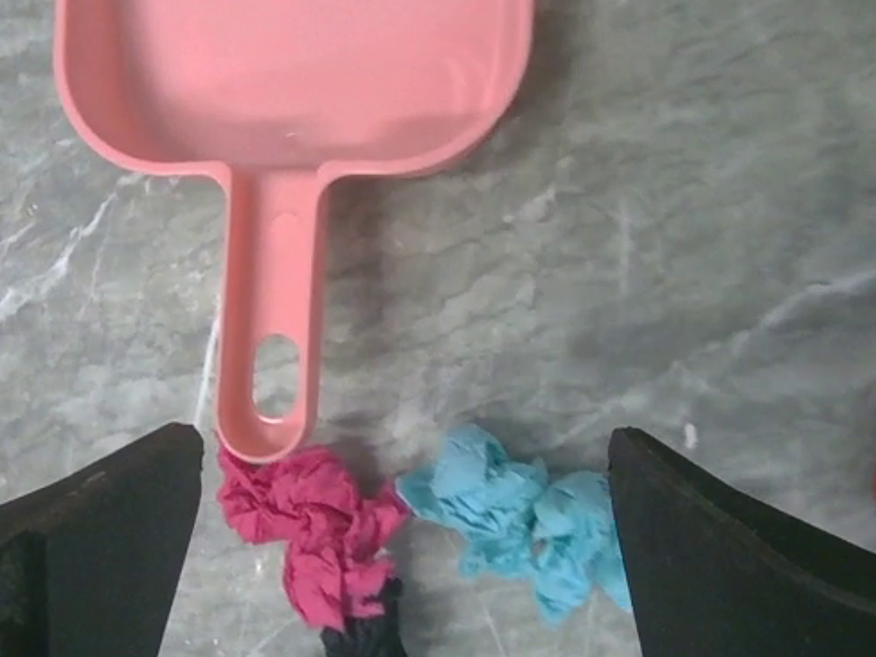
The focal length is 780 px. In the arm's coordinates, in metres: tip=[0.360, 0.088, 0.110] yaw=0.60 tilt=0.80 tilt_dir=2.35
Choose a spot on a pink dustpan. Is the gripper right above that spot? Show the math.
Pink dustpan: at (290, 49)
Where the gripper would land: (469, 377)
Gap right in the picture ≈ -0.055 m
Gap up in the picture ≈ 0.102 m
Picture right, in the arm's axes = (cos(yaw), sin(yaw)) = (cos(0.60), sin(0.60)) = (0.825, 0.565)
Picture up, in the arm's axes = (-sin(yaw), cos(yaw)) = (-0.565, 0.825)
Move = gap right × picture right + gap up × picture up = -0.055 × (0.825, 0.565) + 0.102 × (-0.565, 0.825) = (-0.103, 0.053) m
Goal = tip + move = (0.360, 0.088) + (-0.103, 0.053) = (0.257, 0.141) m
Distance to move = √((-0.103)² + 0.053²) = 0.116 m
Lined up (within 0.02 m)? 0.116 ≥ 0.02, so no
